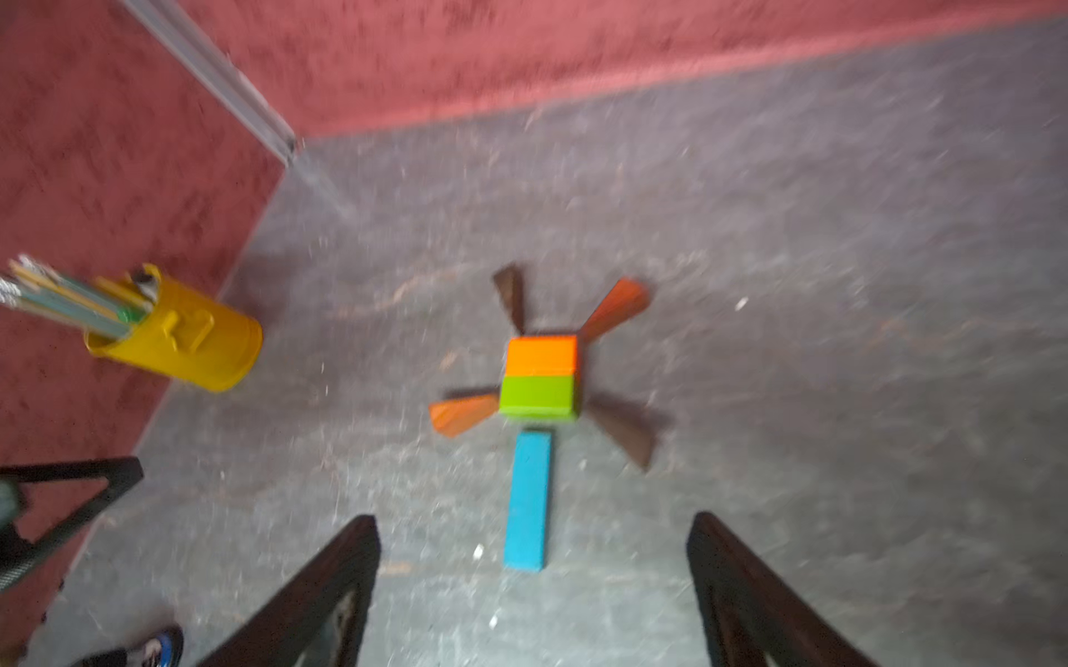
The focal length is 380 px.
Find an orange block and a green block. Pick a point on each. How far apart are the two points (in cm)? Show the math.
Orange block: at (539, 355), depth ≈ 31.8 cm
Green block: at (535, 397), depth ≈ 30.4 cm
Difference in the image plane ≈ 3.1 cm
Depth difference = 31.8 - 30.4 = 1.4 cm
Straight-line distance = √(difference in the image plane² + depth difference²) = √(3.1² + 1.4²) = 3.4 cm
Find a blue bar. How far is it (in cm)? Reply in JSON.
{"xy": [528, 508], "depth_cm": 28.5}
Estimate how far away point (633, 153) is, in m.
0.420
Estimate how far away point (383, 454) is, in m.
0.354
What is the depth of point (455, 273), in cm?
42.2
